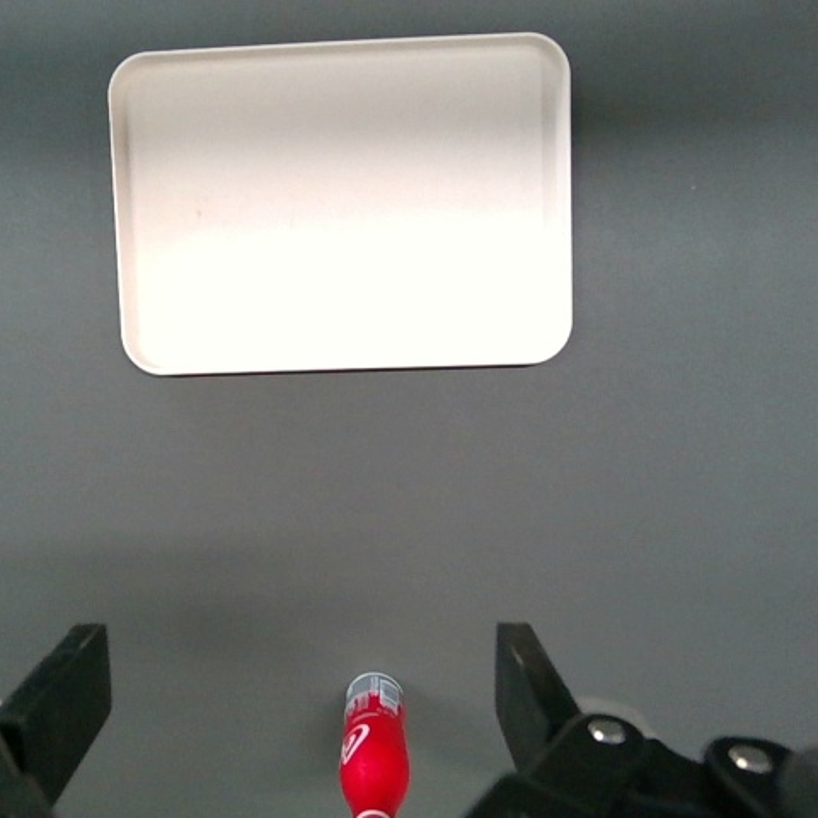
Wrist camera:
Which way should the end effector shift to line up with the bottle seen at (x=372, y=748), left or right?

right

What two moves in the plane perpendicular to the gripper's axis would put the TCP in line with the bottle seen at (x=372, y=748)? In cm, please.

3.4 right, then 23.4 down

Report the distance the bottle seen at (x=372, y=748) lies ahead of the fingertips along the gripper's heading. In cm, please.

29.5

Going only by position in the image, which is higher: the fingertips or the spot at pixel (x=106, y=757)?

the fingertips

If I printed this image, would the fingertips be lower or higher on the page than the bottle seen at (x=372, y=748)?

higher

